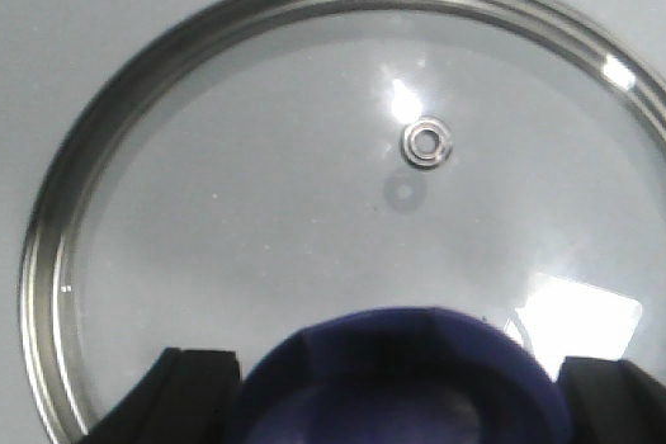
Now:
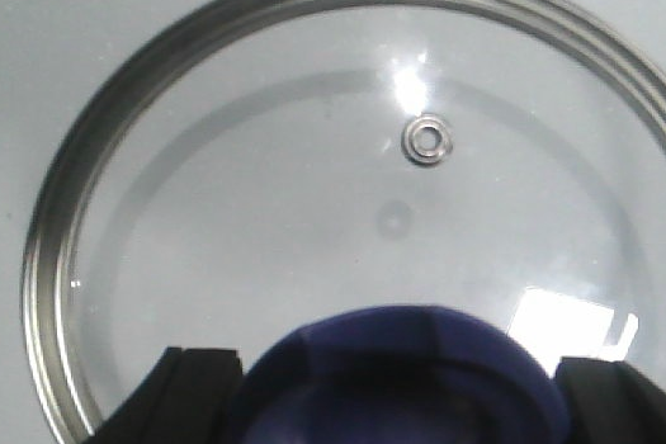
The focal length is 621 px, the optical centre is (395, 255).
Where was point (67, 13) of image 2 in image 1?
out of view
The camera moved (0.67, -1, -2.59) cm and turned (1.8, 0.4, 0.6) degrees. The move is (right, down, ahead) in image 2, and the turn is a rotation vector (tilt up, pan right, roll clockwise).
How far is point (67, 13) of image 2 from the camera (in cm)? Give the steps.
Match in image 1: out of view, so can't triangulate
Depth by eye ≈ 15.8 cm
